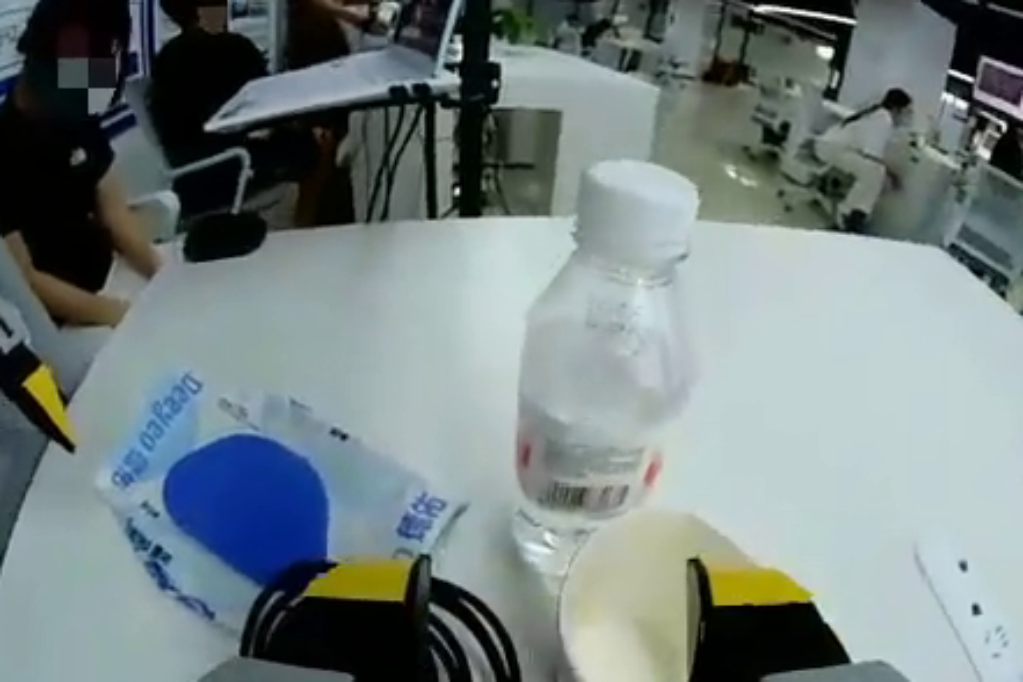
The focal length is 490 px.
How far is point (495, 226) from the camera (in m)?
0.503
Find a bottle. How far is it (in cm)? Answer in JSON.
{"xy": [606, 353], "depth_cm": 13.5}
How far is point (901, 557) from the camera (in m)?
0.220
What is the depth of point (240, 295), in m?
0.363
